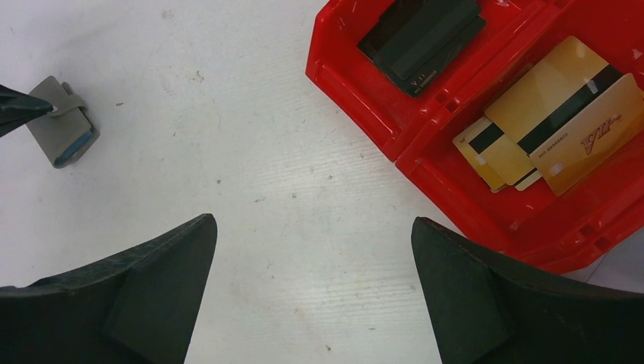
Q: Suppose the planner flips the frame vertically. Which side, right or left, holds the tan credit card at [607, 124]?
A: Right
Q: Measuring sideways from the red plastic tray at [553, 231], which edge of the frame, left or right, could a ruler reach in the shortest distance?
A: Right
